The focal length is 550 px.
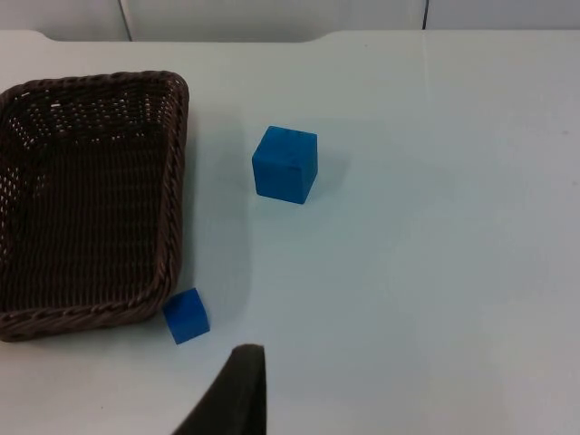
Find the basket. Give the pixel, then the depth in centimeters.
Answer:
(86, 190), 54.4 centimeters

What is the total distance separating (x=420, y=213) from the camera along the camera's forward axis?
1.689 ft

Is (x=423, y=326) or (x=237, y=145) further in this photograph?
(x=237, y=145)

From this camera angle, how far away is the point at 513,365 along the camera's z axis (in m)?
0.411

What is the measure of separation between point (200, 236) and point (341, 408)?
0.206m

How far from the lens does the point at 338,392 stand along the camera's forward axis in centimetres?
40.4

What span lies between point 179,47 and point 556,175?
0.481 metres

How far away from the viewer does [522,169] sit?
54.6cm

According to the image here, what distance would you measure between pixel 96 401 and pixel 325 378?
17.0cm

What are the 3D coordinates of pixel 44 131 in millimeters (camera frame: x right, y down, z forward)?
(-254, -106, 581)

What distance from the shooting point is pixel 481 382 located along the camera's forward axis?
0.403 meters

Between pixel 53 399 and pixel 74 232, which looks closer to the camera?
pixel 53 399

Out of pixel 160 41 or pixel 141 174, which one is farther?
pixel 160 41

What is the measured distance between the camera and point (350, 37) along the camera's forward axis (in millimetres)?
721

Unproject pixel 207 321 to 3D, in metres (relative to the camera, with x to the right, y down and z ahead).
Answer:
(-0.066, 0.072, 0.450)

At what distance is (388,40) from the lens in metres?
0.711

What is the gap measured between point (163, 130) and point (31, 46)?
11.80 inches

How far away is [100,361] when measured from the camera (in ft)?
1.417
